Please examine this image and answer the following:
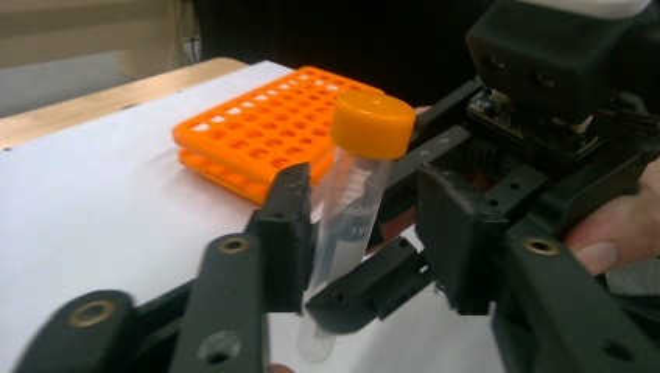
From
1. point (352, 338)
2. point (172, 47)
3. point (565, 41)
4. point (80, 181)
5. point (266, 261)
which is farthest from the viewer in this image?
point (172, 47)

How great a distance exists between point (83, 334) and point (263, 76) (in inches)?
20.71

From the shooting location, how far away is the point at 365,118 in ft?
0.26

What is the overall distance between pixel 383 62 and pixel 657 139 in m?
1.06

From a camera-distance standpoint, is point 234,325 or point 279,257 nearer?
point 234,325

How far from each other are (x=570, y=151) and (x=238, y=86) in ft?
1.52

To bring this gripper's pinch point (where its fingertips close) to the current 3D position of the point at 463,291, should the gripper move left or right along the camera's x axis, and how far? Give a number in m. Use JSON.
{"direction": "right", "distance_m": 0.023}

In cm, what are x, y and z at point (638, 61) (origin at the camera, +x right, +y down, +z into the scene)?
(9.4, -3.8, 10.3)

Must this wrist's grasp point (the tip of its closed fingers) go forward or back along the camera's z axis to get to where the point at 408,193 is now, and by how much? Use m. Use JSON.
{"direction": "forward", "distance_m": 0.036}

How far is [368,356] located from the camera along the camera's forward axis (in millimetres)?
211

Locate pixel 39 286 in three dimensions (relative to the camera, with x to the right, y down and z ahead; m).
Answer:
(-0.186, 0.064, 0.215)

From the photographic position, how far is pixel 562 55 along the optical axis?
104mm

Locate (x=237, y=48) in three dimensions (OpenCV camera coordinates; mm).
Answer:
(-384, -573, 1400)

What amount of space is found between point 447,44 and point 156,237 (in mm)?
938

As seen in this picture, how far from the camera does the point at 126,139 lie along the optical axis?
1.167 feet

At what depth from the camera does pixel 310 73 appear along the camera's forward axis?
0.45 m

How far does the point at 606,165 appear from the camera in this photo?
11.0cm

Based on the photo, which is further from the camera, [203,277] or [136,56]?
[136,56]

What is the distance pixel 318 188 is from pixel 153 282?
0.538ft

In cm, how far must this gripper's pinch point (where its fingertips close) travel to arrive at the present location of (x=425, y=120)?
6.6

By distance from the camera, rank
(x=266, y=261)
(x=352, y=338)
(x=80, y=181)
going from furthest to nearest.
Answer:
(x=80, y=181), (x=352, y=338), (x=266, y=261)

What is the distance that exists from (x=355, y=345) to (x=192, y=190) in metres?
0.20

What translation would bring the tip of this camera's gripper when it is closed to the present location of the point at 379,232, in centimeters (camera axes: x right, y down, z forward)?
(1.2, 1.3, 3.5)

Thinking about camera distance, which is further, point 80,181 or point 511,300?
point 80,181

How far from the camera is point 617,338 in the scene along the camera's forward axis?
4.9 centimetres

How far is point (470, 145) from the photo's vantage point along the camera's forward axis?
5.86 inches

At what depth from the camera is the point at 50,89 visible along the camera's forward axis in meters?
1.76
